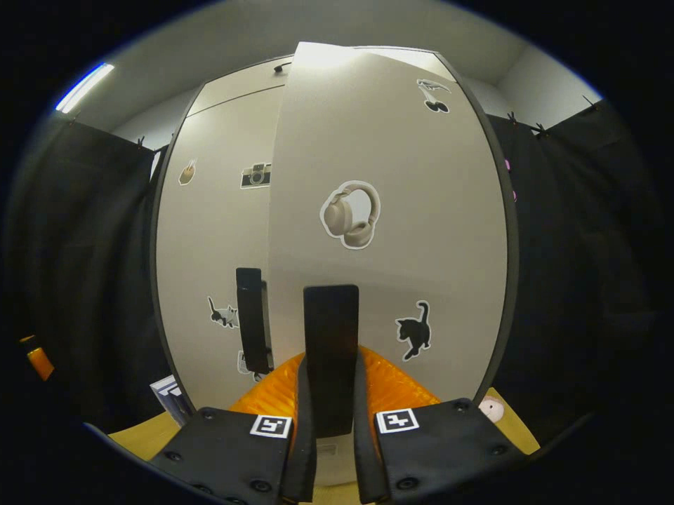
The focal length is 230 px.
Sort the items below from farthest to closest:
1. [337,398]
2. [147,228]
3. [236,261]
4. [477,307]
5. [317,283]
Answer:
[147,228] → [236,261] → [477,307] → [317,283] → [337,398]

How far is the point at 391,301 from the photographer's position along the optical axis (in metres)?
0.180

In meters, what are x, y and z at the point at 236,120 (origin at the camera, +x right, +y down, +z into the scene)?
(-0.161, -0.249, 0.284)

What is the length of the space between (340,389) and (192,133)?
0.476 metres

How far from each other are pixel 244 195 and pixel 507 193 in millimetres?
338

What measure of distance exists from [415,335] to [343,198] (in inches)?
5.92

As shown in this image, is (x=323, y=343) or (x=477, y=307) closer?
(x=323, y=343)

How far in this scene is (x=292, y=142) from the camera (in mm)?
170

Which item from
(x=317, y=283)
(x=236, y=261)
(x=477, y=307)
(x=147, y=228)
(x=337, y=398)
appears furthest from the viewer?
(x=147, y=228)

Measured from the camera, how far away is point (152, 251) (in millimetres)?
297

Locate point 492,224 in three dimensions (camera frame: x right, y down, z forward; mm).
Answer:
(172, -36, 205)

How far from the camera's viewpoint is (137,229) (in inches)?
29.55

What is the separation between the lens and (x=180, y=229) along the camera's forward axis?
0.290 metres

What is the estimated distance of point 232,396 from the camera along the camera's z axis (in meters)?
0.282

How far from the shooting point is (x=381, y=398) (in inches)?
3.07

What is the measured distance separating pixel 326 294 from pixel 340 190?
3.85 inches

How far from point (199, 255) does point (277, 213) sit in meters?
0.198

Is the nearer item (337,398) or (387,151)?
(337,398)

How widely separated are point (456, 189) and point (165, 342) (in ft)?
1.720

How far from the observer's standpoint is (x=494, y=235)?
0.205m

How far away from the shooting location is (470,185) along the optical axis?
0.204 m

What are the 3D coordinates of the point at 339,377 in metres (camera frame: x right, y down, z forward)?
(0.002, 0.083, 0.114)

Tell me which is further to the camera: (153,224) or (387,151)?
(153,224)
